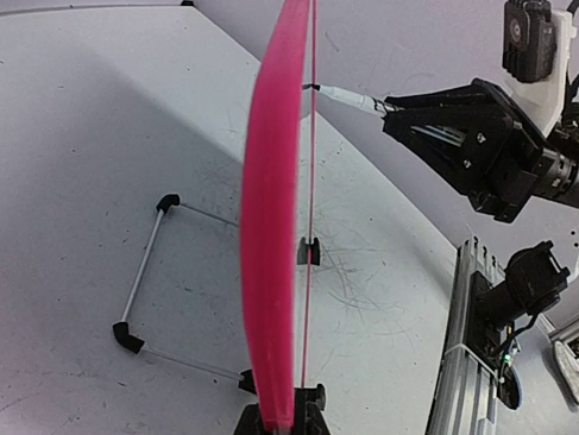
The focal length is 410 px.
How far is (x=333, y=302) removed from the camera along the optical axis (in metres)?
0.42

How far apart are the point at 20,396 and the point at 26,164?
7.75 inches

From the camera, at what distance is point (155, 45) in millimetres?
545

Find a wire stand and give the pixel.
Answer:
[137, 278]

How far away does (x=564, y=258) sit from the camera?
0.47 meters

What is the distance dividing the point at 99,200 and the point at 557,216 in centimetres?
72.3

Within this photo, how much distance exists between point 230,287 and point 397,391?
0.684ft

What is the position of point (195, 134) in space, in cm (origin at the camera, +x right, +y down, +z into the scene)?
(-11.1, -9.7, 46.3)

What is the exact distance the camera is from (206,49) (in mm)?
631

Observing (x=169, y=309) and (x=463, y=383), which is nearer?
(x=169, y=309)

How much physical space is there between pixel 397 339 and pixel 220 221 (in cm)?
24.1

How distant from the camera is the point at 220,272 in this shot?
0.36 meters

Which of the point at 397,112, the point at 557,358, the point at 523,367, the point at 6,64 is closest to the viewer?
the point at 397,112

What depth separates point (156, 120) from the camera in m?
0.44

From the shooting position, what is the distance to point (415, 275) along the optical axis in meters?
0.56

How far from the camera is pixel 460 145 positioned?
0.26 metres

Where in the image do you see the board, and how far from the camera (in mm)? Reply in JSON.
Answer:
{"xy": [270, 207], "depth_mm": 52}

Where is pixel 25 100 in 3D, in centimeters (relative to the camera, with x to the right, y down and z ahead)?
(-26.5, -11.7, 33.6)

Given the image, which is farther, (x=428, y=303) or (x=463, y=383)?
(x=428, y=303)
